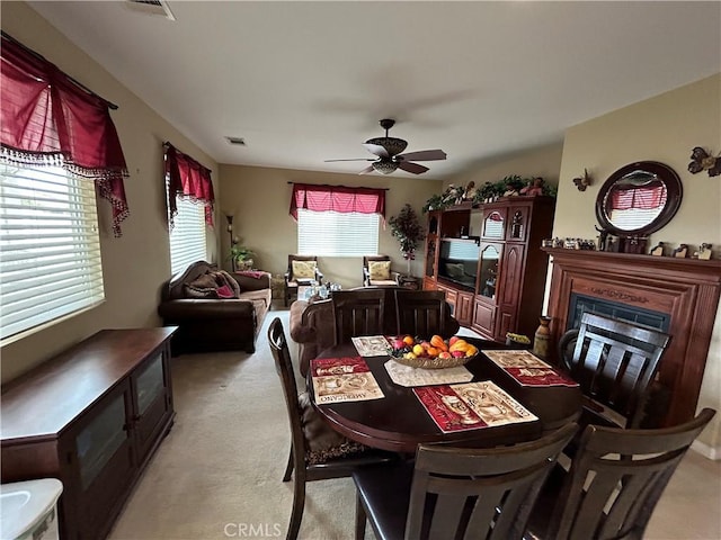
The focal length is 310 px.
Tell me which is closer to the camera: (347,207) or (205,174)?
(205,174)

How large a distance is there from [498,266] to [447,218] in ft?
5.67

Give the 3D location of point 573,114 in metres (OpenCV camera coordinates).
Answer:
(1.99, -1.46, 2.90)

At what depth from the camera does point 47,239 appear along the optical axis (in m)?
1.83

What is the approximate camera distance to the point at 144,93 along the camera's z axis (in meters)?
2.74

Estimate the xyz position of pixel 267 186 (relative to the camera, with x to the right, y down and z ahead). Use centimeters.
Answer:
(-178, -161, 595)

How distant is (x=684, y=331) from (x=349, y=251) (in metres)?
5.08

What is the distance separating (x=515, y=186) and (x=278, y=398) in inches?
146

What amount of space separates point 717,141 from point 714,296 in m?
1.07

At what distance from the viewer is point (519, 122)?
3.15 m

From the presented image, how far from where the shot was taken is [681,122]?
231 cm

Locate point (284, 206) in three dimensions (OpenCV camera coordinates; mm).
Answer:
(-1485, -1243, 6055)

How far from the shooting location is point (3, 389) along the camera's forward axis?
1444 millimetres

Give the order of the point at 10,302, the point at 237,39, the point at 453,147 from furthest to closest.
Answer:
the point at 453,147
the point at 237,39
the point at 10,302

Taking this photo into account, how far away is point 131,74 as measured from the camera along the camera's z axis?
2.38 meters

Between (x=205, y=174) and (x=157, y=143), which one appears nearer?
(x=157, y=143)

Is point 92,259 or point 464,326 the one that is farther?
point 464,326

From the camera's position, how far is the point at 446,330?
244 cm

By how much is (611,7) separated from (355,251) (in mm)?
5300

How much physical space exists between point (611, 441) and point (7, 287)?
2.60 metres

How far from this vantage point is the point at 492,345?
2033 mm

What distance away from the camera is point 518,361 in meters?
1.79

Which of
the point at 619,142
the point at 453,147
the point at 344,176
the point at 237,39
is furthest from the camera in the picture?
the point at 344,176
